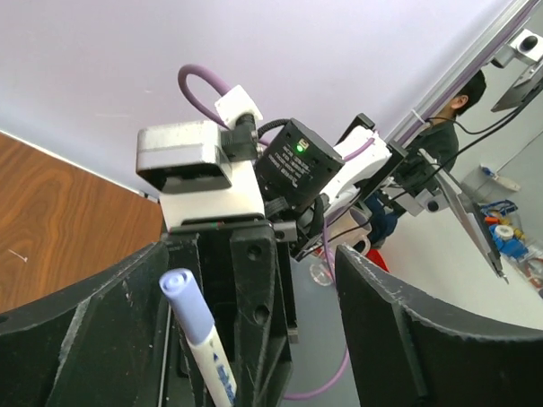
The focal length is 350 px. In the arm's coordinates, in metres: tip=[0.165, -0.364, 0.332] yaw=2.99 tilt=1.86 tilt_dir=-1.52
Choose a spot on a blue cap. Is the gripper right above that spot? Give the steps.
Blue cap: pixel (178, 283)
Spot straight below the gripper: below the image
Gap right in the image ≈ -0.023 m
Gap up in the image ≈ -0.026 m (measured parallel to the ground, though from here the point appears above the landing spot)
Image right, in the arm's axes = (cos(yaw), sin(yaw)) = (cos(2.99), sin(2.99)) = (-0.989, 0.151)
Image up, in the arm's axes = (-sin(yaw), cos(yaw)) = (-0.151, -0.989)
Move = gap right * image right + gap up * image up = -0.023 * (-0.989, 0.151) + (-0.026) * (-0.151, -0.989) = (0.027, 0.022) m
New position = tip + move = (0.165, -0.364) + (0.027, 0.022) = (0.192, -0.342) m
Length of the move = sqrt(0.027^2 + 0.022^2) = 0.035 m
Lined up (within 0.02 m)? 0.035 >= 0.02, so no
